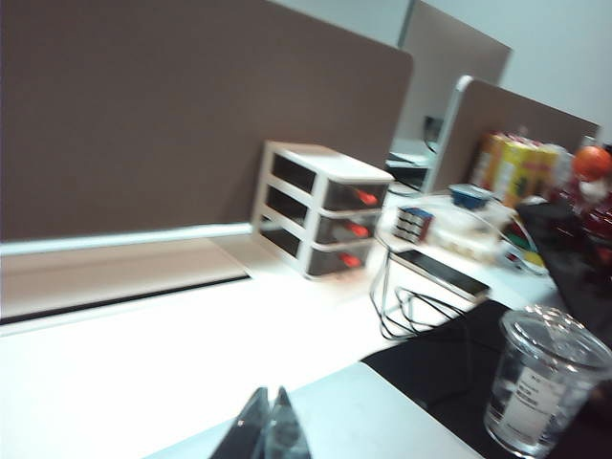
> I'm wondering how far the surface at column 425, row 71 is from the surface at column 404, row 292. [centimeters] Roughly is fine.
About 85 centimeters
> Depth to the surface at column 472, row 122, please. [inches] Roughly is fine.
About 42 inches
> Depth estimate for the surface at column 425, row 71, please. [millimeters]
About 1265 millimeters
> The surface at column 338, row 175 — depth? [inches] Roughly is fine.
About 22 inches
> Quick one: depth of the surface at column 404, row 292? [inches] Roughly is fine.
About 26 inches
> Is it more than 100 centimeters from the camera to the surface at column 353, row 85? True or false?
False
